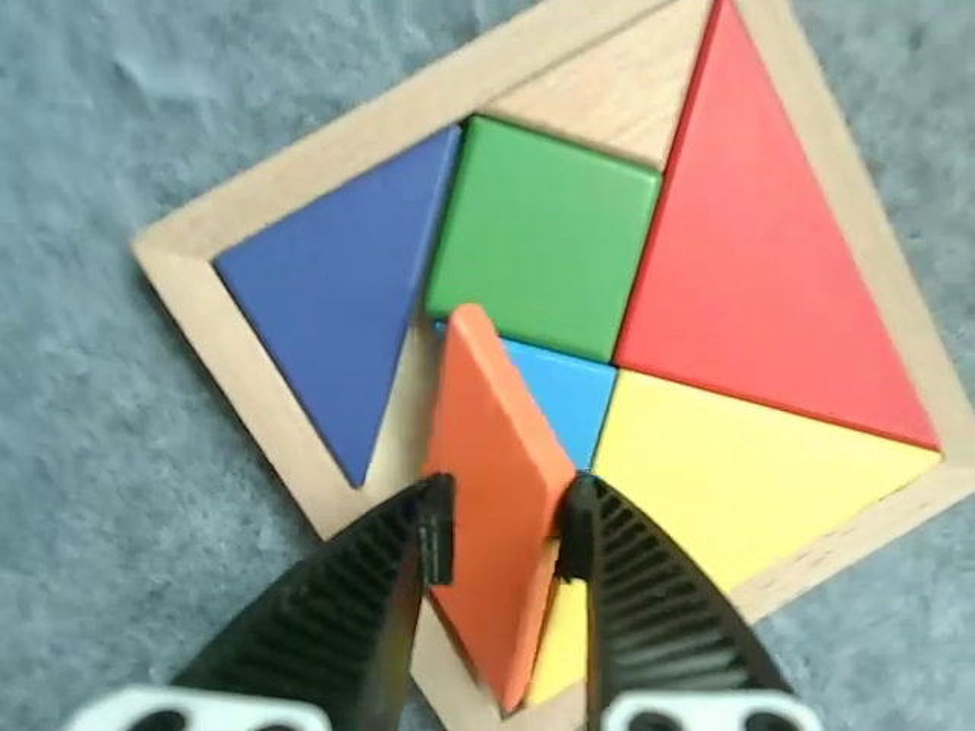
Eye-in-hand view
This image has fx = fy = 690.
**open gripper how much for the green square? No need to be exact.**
About 4 centimetres, judging by the image.

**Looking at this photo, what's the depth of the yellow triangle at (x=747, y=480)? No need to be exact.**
It's about 13 centimetres away.

